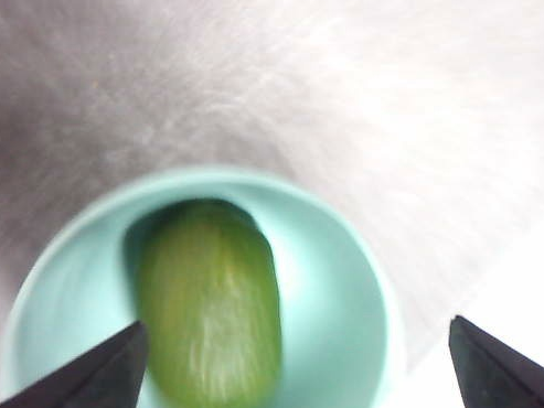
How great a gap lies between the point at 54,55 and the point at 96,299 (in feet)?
0.307

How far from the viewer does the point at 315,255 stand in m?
0.184

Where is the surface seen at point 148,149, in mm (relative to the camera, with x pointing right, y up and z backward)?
(-49, 22, -205)

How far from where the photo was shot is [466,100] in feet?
0.756

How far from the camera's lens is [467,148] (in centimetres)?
23.2

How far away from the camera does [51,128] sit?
198mm

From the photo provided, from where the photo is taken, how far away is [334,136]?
0.219m

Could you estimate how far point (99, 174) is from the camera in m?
0.202

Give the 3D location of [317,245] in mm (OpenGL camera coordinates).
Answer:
(16, -15, -181)

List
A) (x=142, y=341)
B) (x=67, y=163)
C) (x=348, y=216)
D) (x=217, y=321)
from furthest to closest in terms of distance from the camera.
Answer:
(x=348, y=216) > (x=67, y=163) > (x=217, y=321) > (x=142, y=341)

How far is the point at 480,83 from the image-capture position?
9.12 inches

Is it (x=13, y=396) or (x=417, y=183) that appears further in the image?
(x=417, y=183)

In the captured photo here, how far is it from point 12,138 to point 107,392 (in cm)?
13.0

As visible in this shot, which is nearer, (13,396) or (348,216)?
(13,396)

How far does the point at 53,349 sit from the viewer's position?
16.7cm

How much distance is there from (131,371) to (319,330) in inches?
3.81
